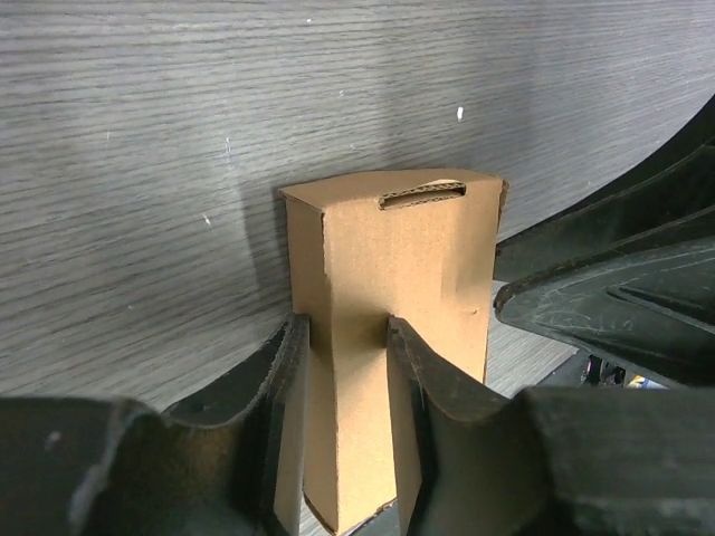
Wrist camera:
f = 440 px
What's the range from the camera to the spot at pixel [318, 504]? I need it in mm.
168
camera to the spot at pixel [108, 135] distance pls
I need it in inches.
4.2
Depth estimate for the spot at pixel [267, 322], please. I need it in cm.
15.2
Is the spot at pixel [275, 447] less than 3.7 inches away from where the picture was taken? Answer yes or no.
Yes.
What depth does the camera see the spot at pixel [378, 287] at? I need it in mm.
141
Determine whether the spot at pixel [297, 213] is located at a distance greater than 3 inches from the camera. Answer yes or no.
Yes.
